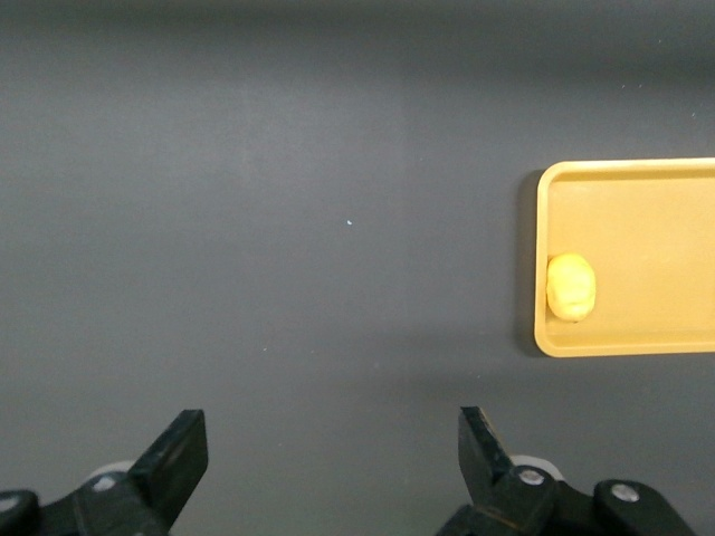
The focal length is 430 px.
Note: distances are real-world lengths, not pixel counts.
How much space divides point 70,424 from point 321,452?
1.198ft

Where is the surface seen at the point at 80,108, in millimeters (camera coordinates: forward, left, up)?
(570, 372, 218)

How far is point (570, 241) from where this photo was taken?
0.60m

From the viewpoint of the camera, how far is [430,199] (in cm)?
59.3

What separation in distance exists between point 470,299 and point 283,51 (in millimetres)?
420

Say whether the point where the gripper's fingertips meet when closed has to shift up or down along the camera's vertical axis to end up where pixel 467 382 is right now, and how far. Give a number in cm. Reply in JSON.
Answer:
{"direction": "down", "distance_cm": 9.6}

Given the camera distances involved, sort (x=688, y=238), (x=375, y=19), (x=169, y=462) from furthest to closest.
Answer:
1. (x=688, y=238)
2. (x=375, y=19)
3. (x=169, y=462)

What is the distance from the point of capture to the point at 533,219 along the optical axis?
59.8 cm

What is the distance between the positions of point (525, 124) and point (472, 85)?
90 millimetres

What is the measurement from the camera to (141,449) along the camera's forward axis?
24.75 inches

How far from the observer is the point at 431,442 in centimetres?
63.4

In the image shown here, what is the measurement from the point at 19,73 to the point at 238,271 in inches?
15.04

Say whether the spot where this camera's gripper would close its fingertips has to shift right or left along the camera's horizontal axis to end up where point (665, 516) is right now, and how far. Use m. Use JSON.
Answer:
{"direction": "right", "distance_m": 0.074}

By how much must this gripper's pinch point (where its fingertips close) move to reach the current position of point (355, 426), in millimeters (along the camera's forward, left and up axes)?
(465, -3, -161)

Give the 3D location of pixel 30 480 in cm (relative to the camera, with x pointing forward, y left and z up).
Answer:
(63.1, 48.5, -30.5)

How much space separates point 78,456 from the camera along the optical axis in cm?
62.8

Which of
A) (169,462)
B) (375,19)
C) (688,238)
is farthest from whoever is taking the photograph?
(688,238)

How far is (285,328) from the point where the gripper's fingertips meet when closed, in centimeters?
45.7

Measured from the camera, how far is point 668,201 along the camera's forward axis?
59.5 centimetres

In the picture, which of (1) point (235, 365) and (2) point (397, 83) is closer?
(2) point (397, 83)

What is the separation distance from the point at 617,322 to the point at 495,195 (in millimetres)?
254

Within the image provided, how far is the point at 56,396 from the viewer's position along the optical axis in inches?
24.28

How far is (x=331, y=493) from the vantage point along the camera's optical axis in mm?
641

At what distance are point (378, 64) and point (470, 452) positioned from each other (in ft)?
1.80

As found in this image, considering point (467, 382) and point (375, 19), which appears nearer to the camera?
point (375, 19)

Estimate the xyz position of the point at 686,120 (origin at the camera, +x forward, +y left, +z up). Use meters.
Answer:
(0.585, -0.444, 0.208)

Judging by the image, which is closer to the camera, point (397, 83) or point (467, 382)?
point (397, 83)
